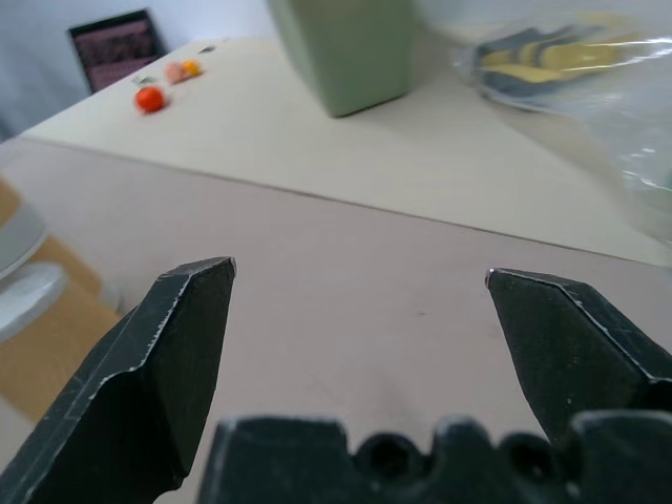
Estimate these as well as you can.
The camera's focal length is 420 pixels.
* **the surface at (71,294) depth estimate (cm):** 20.8
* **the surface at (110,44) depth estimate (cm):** 92.1
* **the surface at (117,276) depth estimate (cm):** 33.4
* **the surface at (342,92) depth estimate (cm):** 42.3
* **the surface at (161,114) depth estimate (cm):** 61.7
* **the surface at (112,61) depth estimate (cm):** 94.7
